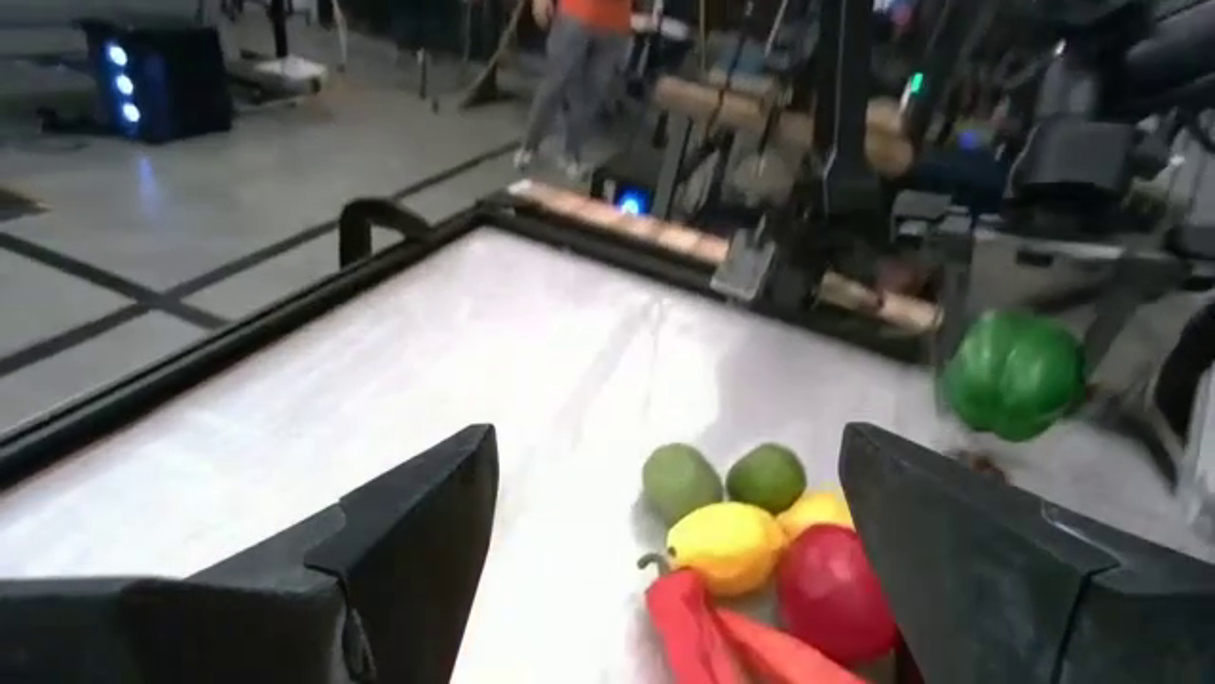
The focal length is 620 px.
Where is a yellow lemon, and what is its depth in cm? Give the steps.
Location: (728, 540)
Edges: (688, 514), (769, 574)
Apparent span = sqrt((769 - 688)^2 + (574 - 514)^2) = 101 px
Physical span ≈ 5.3 cm
Depth = focal length * physical span / apparent span = 620 * 5.3 / 101 = 32.5 cm
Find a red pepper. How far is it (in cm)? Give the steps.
Location: (693, 645)
Edges: (660, 635), (711, 611)
Apparent span = sqrt((711 - 660)^2 + (635 - 611)^2) = 56 px
Physical span ≈ 2.8 cm
Depth = focal length * physical span / apparent span = 620 * 2.8 / 56 = 31.0 cm
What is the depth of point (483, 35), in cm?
442.3
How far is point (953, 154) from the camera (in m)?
2.021
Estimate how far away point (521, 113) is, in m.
4.444
